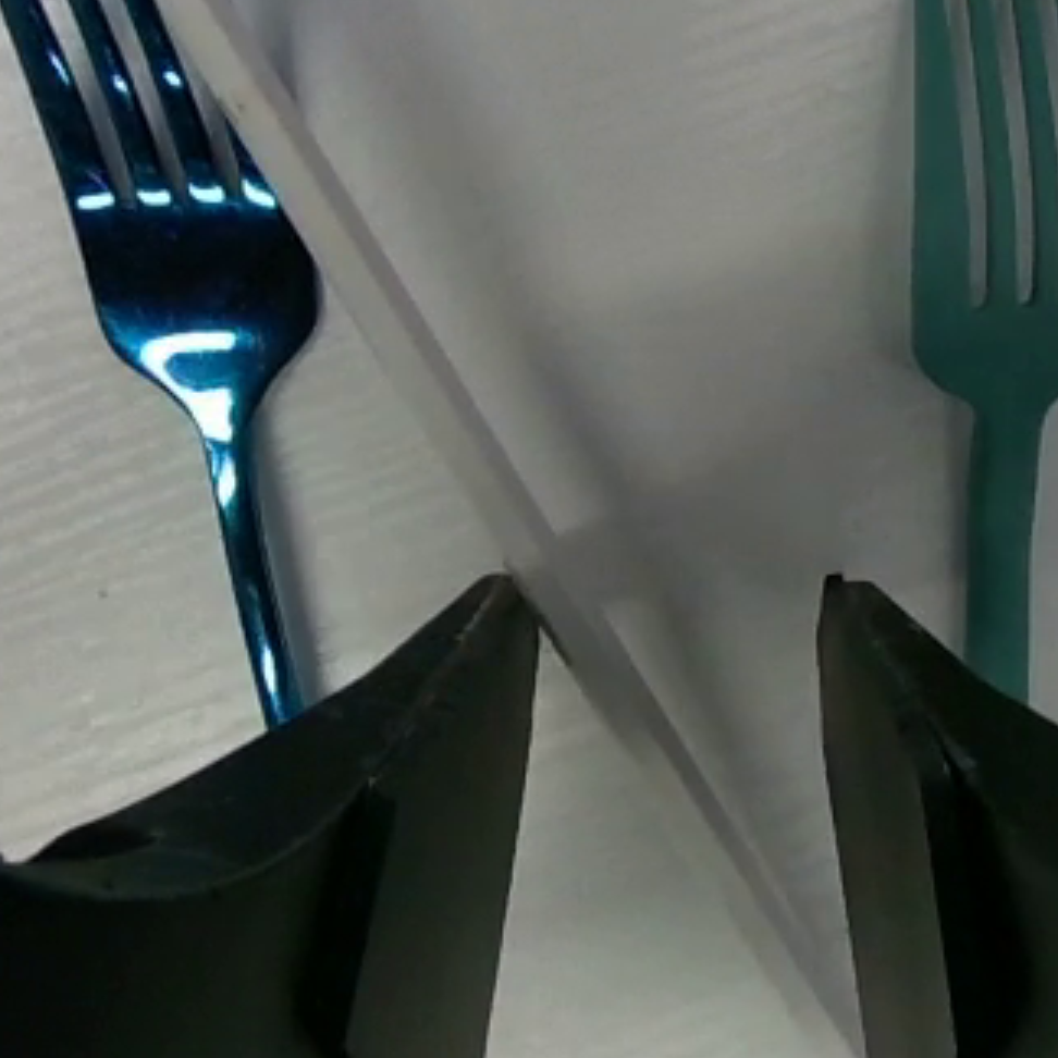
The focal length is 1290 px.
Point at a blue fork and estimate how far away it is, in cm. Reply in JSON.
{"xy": [200, 269], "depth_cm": 13.3}
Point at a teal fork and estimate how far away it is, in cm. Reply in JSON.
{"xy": [1020, 341], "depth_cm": 13.6}
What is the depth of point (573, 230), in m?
0.14
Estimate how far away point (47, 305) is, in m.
0.14
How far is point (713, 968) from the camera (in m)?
0.17
